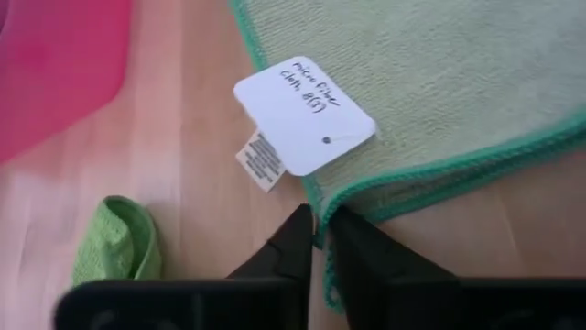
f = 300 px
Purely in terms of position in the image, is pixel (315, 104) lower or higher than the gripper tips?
Higher
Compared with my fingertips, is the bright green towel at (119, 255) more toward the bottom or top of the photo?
Bottom
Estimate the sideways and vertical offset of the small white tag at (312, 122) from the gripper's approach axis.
0.4 cm to the left; 3.4 cm up
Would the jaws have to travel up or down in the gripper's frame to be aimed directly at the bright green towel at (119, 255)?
Down
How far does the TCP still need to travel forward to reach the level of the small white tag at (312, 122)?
Approx. 0.8 cm
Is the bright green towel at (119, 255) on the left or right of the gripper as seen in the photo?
Left
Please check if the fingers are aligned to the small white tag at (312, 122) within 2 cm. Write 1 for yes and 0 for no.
0
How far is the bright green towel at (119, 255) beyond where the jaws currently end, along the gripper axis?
Approx. 1.6 cm
